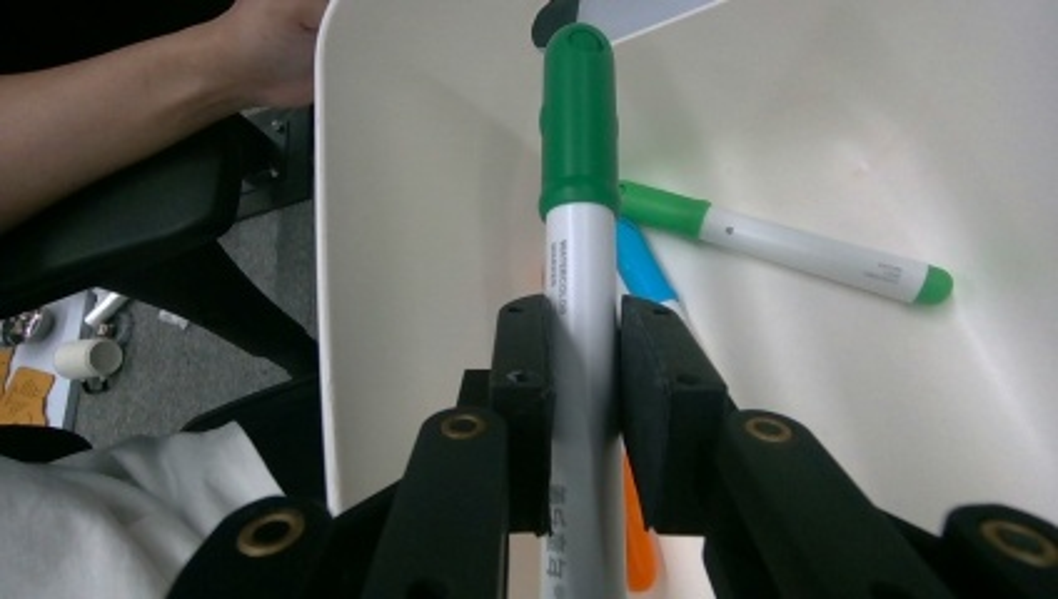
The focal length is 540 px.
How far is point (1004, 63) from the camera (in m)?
0.161
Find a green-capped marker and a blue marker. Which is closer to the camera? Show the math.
Green-capped marker: at (580, 138), depth ≈ 10.9 cm
Blue marker: at (647, 278), depth ≈ 22.0 cm
Comparison: 10.9 < 22.0
Closer: green-capped marker
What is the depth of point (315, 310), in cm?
112.6
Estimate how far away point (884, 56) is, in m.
0.190
